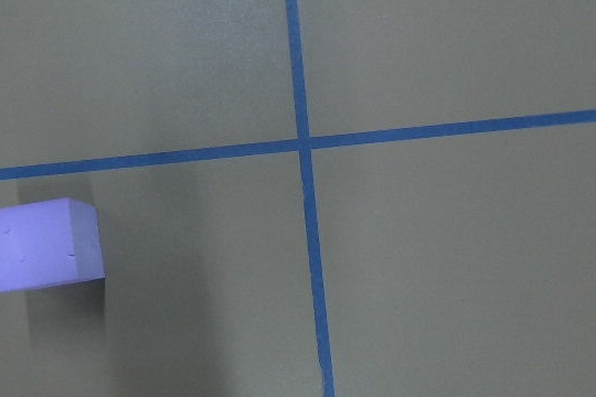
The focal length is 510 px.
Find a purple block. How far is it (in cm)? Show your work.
Pixel: (45, 245)
Edges: (38, 203), (51, 286)
Apparent span = √((51 - 38)² + (286 - 203)²) = 84 px
True span ≈ 5.9 cm
Distance = focal length · true span / apparent span = 510 · 5.9 / 84 = 35.8 cm
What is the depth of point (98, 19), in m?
0.43
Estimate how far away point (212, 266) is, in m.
0.41
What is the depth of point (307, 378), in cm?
40.3
